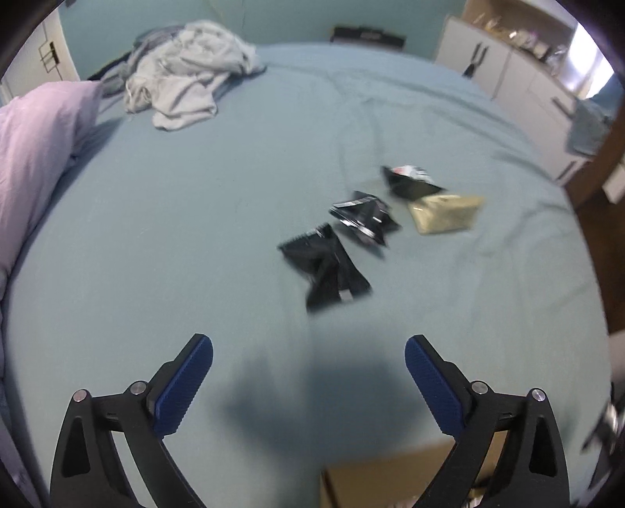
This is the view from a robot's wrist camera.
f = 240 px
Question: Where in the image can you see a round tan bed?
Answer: no round tan bed in this image

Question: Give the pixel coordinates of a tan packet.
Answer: <445, 215>

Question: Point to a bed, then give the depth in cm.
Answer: <195, 219>, 22.2 centimetres

